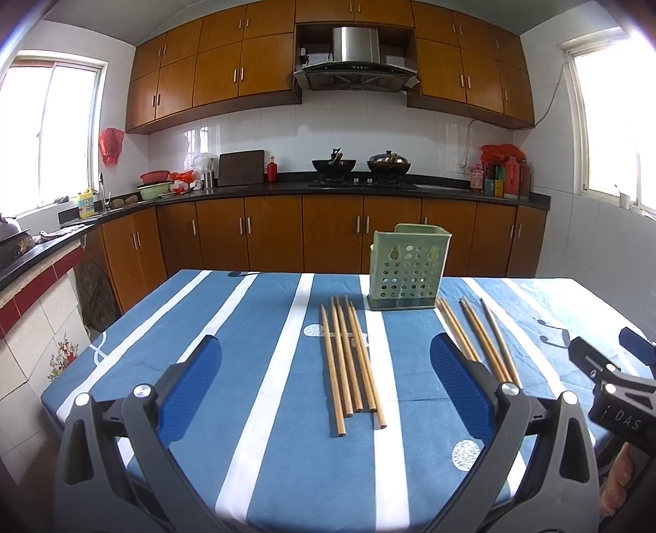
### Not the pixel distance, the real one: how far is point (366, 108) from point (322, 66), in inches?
23.2 in

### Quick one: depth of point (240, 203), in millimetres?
1496 mm

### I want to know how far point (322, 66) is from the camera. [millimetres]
1259 mm

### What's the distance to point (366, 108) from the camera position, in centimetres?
173.5 cm

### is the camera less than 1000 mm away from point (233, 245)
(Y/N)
N

